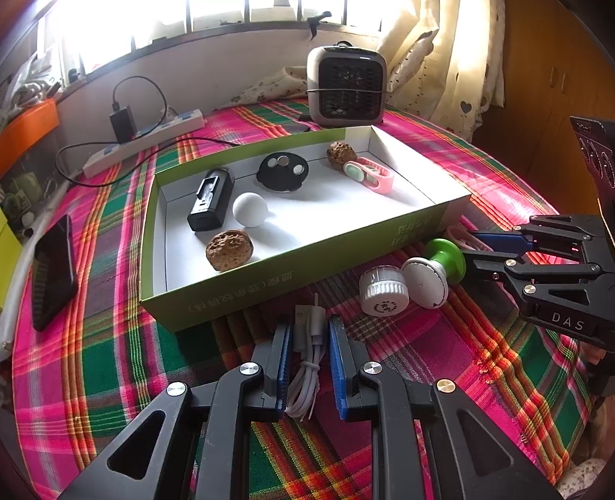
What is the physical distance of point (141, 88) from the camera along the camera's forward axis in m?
0.356

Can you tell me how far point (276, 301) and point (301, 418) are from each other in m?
0.069

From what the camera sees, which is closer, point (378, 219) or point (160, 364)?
point (160, 364)

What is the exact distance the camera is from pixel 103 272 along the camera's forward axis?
0.500 feet

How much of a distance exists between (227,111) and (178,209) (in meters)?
0.362

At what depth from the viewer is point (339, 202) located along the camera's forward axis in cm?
20.1

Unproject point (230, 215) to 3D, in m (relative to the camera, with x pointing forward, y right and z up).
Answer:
(0.188, -0.062, 0.028)

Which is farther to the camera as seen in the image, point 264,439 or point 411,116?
point 411,116

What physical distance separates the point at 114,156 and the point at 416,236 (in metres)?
0.477

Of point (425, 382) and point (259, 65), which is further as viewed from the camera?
point (259, 65)

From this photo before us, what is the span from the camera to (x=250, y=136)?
1.030 feet

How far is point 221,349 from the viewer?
0.389ft

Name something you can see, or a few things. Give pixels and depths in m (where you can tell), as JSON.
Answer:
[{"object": "black disc", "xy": [283, 173], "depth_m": 0.204}, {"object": "coiled white cable", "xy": [309, 362]}, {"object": "white ball", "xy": [251, 210], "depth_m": 0.168}, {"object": "black case", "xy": [212, 200], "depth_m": 0.171}, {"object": "pink clip", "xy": [370, 177], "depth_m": 0.213}]

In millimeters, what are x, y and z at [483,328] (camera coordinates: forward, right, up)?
(122, 116, -50)

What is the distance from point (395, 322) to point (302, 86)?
0.553 metres

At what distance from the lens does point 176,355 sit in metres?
0.114

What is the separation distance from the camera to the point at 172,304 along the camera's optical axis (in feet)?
0.342

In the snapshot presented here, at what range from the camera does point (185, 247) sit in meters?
0.166
